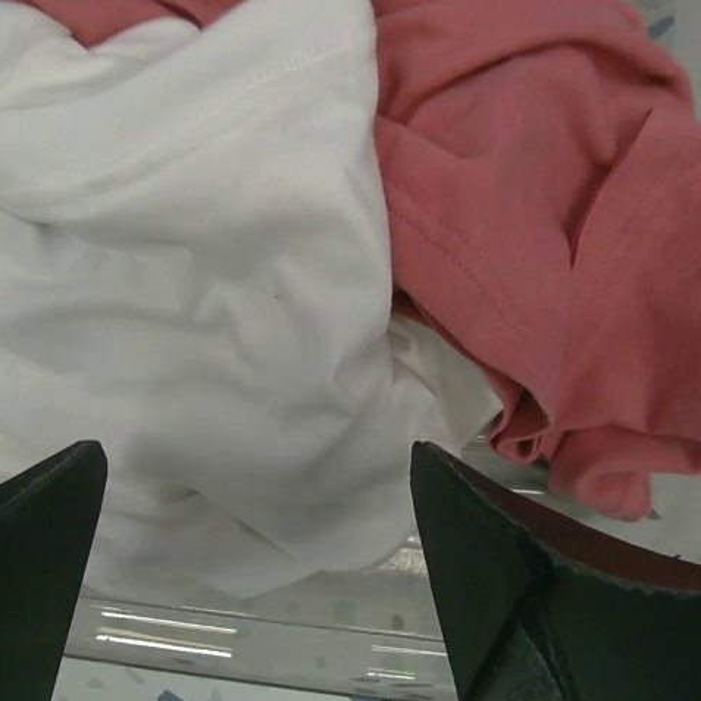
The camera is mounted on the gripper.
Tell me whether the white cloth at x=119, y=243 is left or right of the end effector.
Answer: Pretty sure it's left.
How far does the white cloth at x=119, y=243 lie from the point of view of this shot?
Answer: Approximately 15.6 cm.
